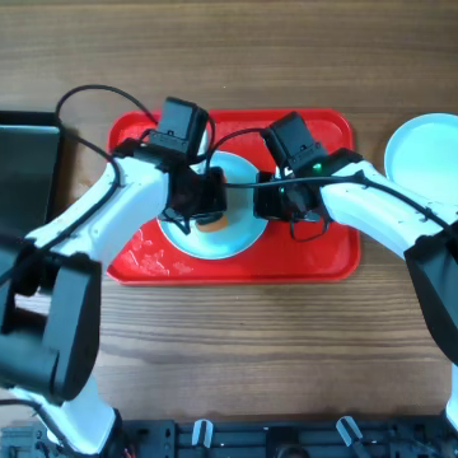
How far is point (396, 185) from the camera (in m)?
0.593
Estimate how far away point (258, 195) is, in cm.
83.2
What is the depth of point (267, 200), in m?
0.836
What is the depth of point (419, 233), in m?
0.513
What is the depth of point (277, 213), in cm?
83.9
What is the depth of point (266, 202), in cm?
83.5
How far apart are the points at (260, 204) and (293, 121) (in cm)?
15.0
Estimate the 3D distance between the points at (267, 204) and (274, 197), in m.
0.013
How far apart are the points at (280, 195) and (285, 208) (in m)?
0.019
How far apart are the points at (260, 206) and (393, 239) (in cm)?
30.0
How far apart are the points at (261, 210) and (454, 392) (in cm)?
35.2
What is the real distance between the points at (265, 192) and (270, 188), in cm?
1.0
